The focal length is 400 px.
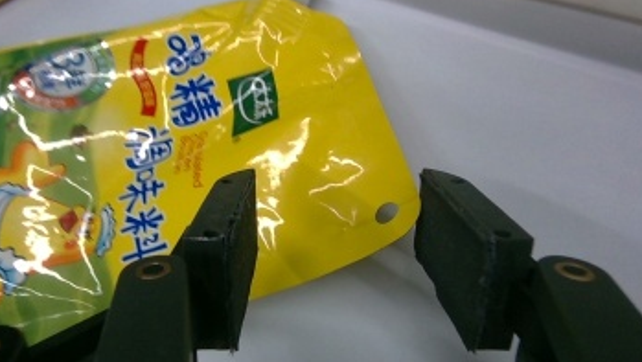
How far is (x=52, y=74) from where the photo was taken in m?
0.164

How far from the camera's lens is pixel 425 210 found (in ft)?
0.309

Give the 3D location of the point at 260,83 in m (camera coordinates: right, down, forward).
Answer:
(-0.024, -0.039, 0.158)

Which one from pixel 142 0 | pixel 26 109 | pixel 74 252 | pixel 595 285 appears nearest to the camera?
pixel 595 285

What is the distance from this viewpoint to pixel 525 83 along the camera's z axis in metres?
0.143

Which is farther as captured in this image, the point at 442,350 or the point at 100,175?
the point at 100,175

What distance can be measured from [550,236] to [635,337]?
70mm

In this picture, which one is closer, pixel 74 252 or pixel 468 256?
pixel 468 256

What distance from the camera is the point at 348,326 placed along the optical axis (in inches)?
4.66

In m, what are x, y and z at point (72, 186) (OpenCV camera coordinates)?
(-0.094, 0.002, 0.146)

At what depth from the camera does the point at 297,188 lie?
0.113 metres

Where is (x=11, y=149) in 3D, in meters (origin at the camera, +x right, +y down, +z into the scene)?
(-0.120, -0.012, 0.148)

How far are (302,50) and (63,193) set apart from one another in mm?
107

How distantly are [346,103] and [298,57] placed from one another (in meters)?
0.040

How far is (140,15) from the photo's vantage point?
0.212m

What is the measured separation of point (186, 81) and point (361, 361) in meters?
0.126

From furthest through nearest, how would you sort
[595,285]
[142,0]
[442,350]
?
[142,0], [442,350], [595,285]

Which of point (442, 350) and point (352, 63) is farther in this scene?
point (352, 63)

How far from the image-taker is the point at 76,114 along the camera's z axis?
0.158m

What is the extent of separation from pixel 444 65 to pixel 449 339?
98mm

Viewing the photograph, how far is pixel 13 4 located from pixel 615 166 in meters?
0.334

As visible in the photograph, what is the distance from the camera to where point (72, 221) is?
0.461 feet

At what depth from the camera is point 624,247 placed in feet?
0.372
